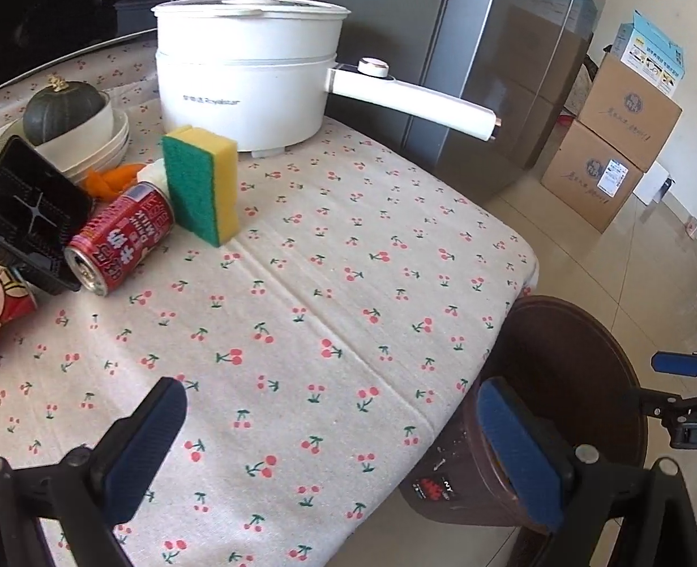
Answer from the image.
Seen from the camera, pixel (x=449, y=233) lies further off than pixel (x=462, y=483) by about 0.063 m.
In camera coordinates, pixel (x=440, y=545) has a depth of 0.405 m.
In the real scene, pixel (x=460, y=218) and pixel (x=440, y=545) are separated by 0.468 m, point to point.
Pixel (x=181, y=438) appears at a camera distance of 0.173 m.
Pixel (x=450, y=363) and pixel (x=181, y=438) sit about 0.187 m from each other.
Out of pixel (x=460, y=218) and pixel (x=137, y=208), closest to the camera is pixel (x=137, y=208).
The Euclidean distance from pixel (x=449, y=233) to pixel (x=137, y=208) measures 0.286 m.
